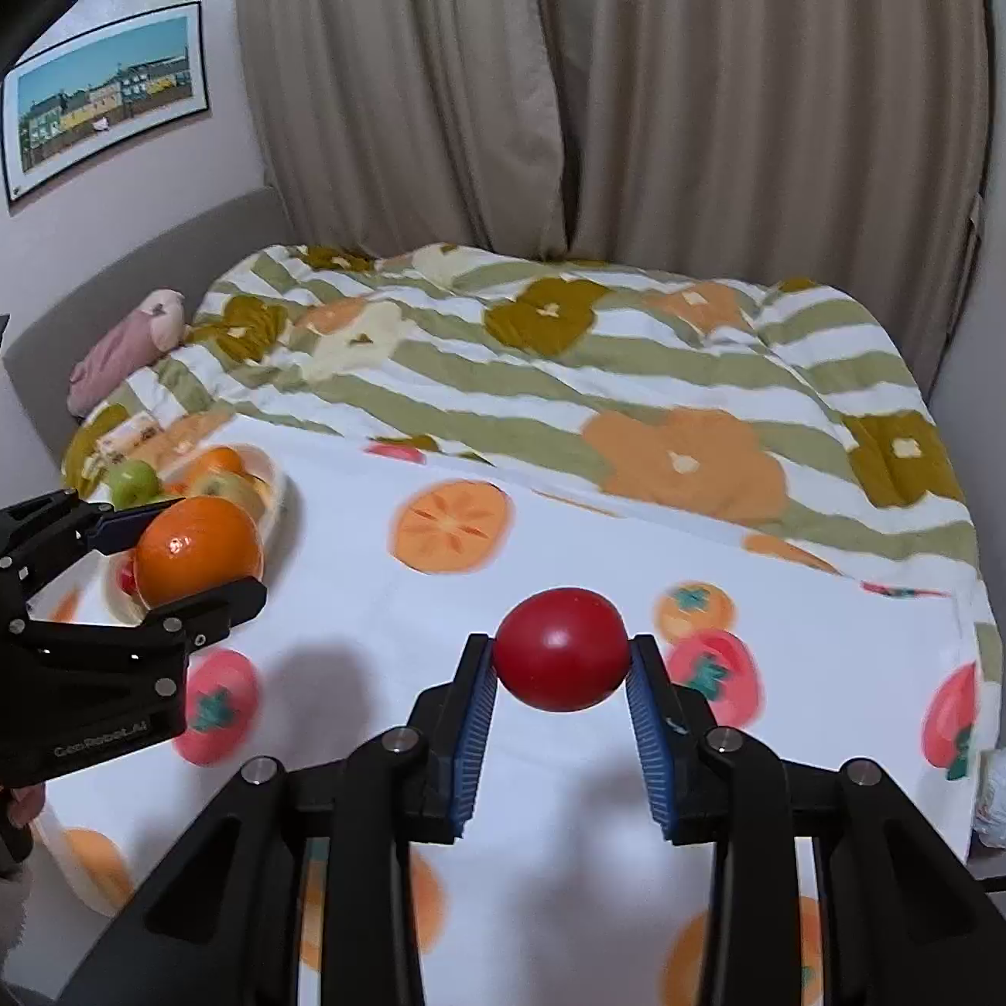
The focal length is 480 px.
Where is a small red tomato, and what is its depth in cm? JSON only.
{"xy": [561, 648], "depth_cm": 10.7}
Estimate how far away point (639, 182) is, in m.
0.937
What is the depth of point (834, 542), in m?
0.498
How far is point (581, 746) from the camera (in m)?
0.220
